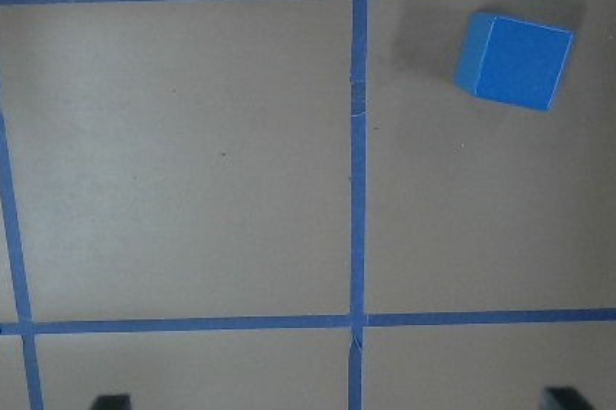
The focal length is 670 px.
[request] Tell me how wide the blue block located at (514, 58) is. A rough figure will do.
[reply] Approximately 6 cm
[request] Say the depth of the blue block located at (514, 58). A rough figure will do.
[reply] Approximately 40 cm
